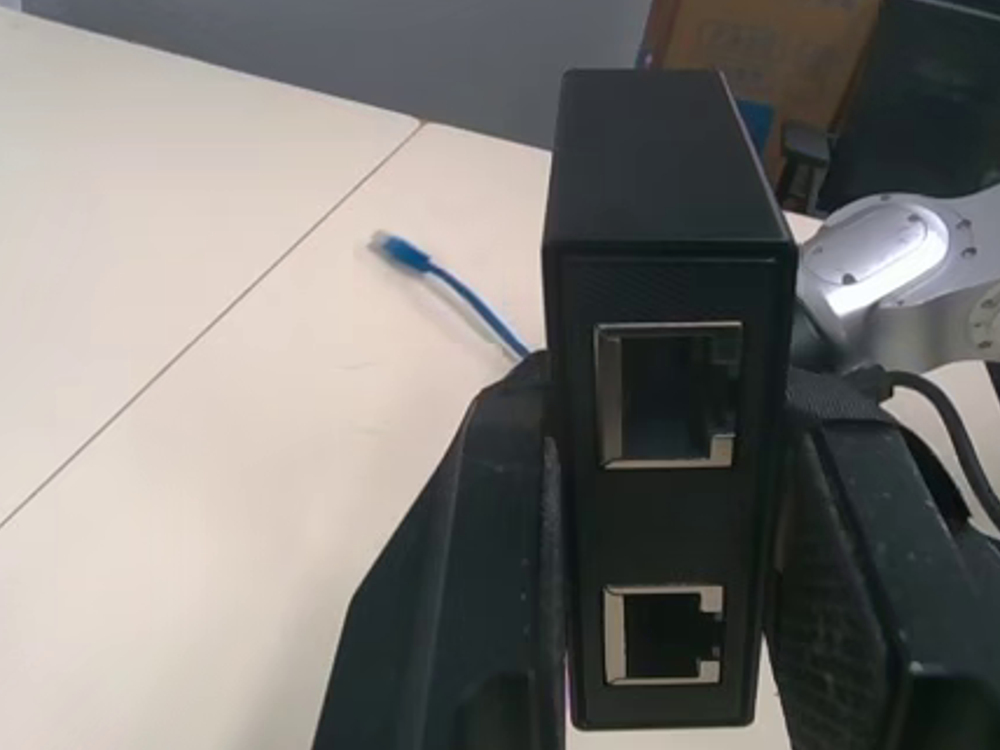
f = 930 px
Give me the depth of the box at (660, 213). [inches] About 3.1 in.
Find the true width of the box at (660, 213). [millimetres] About 19 mm.
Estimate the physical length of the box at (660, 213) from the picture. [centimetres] About 7.3 cm.
